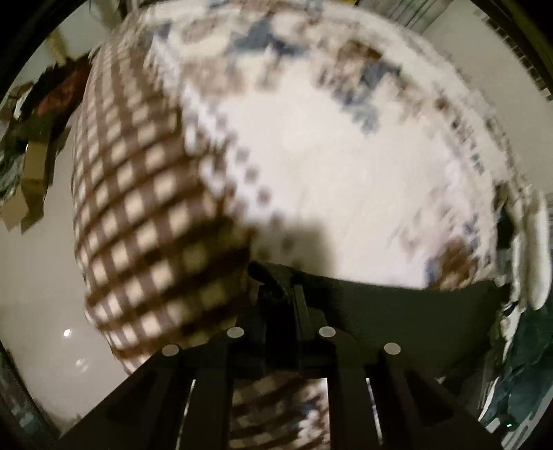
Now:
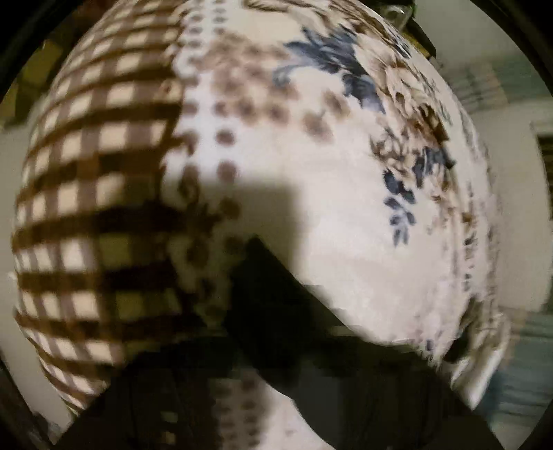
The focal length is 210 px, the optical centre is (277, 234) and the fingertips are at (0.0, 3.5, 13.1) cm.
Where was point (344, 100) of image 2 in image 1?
[279, 60]
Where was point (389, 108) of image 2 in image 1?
[318, 51]
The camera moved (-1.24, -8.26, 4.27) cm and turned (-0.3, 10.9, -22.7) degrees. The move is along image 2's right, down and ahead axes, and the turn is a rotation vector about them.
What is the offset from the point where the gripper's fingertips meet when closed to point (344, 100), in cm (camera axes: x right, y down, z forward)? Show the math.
Same point in image 1: (279, 60)
Lens distortion: too large to triangulate
Depth ≈ 15.7 cm
Right of the camera ≈ 6.2 cm
Down from the camera ≈ -12.3 cm
From the fingertips = (right, down, depth) - fingertips = (6.2, -12.3, 15.7) - (0.0, 3.5, 13.1) = (6.2, -15.8, 2.6) cm
Between the fingers? no
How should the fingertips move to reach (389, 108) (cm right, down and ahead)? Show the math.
Same point in image 1: (318, 51)
Lens distortion: too large to triangulate
Depth ≈ 18.2 cm
Right of the camera ≈ 12.8 cm
Down from the camera ≈ -14.2 cm
From the fingertips = (right, down, depth) - fingertips = (12.8, -14.2, 18.2) - (0.0, 3.5, 13.1) = (12.8, -17.7, 5.1) cm
Between the fingers? no
